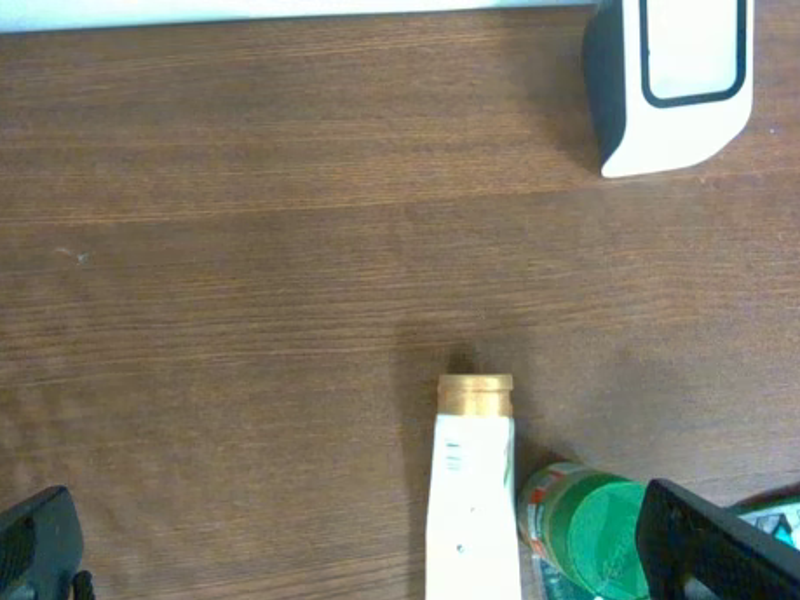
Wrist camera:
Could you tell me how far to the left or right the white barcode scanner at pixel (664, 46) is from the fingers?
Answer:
Right: 0.192 meters
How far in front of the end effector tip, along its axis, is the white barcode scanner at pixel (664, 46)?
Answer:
0.326 meters
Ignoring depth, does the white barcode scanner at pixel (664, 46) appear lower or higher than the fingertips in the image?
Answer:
Higher
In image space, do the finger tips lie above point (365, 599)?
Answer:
Yes
